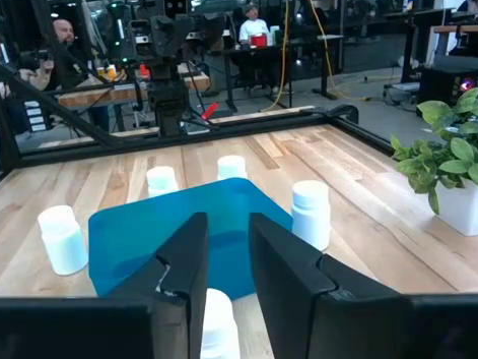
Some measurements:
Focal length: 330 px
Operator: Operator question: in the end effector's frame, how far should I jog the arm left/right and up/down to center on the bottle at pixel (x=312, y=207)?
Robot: 4.0 inches to the right; 3.7 inches down
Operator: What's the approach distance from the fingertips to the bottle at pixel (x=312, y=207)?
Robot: 8.2 inches
